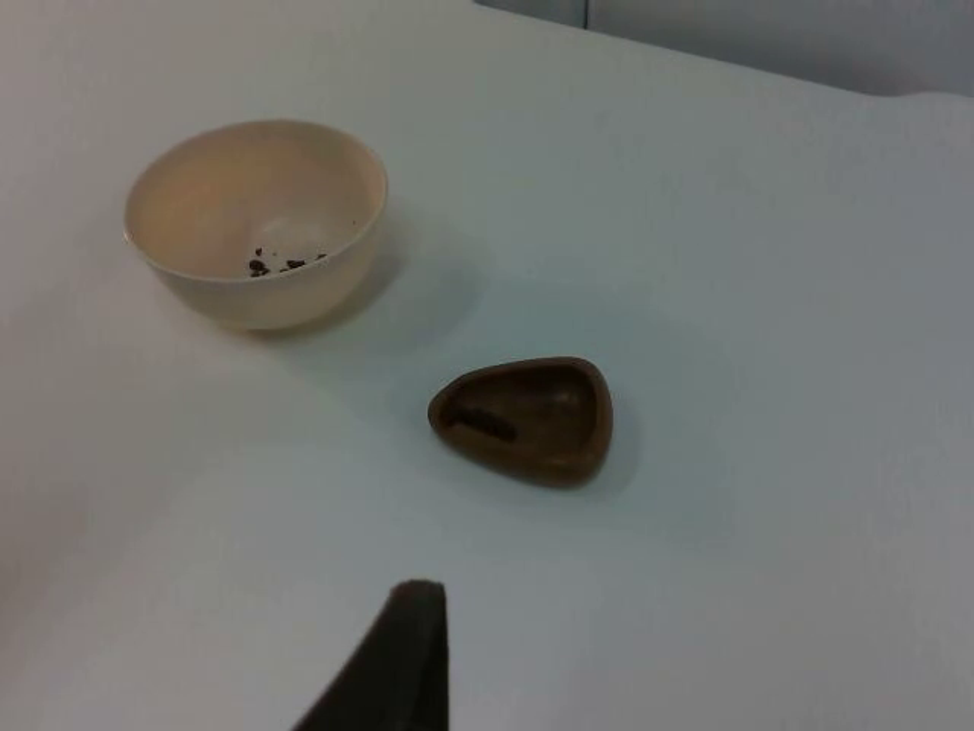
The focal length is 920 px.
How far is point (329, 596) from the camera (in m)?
0.43
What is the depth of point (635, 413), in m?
0.50
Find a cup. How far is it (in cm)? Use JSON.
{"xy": [548, 413], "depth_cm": 49.3}
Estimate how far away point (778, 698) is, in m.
0.40
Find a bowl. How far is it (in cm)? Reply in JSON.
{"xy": [251, 189], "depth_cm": 58.2}
